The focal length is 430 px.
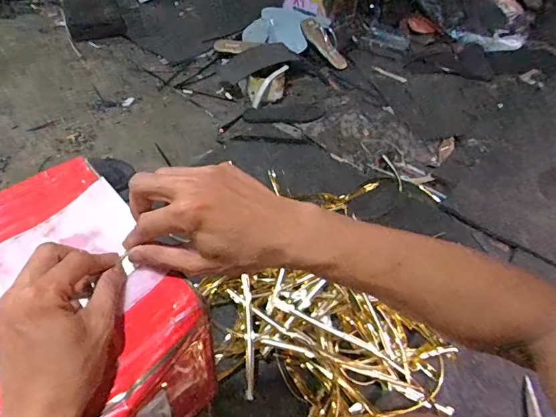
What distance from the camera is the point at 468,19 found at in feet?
5.185

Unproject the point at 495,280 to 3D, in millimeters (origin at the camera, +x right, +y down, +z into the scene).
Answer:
(167, 55, 343)

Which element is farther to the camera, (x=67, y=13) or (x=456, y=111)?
(x=67, y=13)

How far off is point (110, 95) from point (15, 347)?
120.2cm

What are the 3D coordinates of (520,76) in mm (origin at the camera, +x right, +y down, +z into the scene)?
(810, -442, 1462)

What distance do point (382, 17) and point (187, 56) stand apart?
28.95 inches

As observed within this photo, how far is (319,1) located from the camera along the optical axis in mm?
1536

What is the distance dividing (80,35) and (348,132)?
1082 mm

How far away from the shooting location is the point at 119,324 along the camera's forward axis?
0.337m

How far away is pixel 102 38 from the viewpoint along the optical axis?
1.547 m

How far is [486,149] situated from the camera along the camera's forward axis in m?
1.191

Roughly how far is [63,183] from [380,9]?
1.502 metres

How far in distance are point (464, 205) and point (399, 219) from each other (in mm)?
154

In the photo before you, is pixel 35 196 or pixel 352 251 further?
pixel 35 196

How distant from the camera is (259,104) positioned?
1.303m

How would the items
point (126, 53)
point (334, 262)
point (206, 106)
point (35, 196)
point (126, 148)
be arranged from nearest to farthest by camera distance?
point (334, 262) → point (35, 196) → point (126, 148) → point (206, 106) → point (126, 53)

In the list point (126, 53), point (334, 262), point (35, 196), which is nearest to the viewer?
point (334, 262)

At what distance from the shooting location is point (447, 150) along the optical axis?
1.203 meters

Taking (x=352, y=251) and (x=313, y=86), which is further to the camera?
(x=313, y=86)

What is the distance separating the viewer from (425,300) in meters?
0.340

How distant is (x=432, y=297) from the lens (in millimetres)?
338

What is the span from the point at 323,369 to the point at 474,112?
3.189 ft

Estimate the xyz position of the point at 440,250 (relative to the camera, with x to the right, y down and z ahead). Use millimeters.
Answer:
(129, 33, 351)
